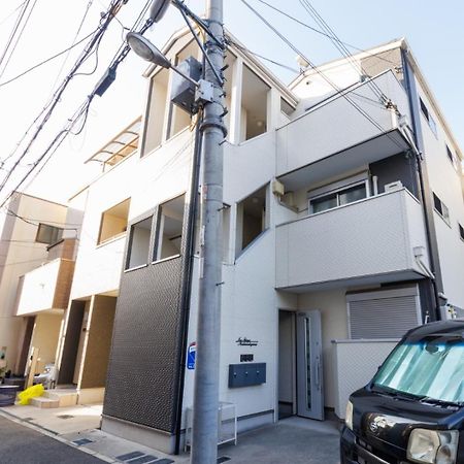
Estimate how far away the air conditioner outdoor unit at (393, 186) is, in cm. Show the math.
Edges: (384, 189), (402, 184)
Actual size ≈ 40.2 cm
Size in pixels = √((402 − 384)² + (189 − 184)²) = 19 px
Focal length ≈ 340 px
Depth = focal length × actual size ÷ size in pixels = 340 × 40.2 ÷ 19 = 719.4 cm
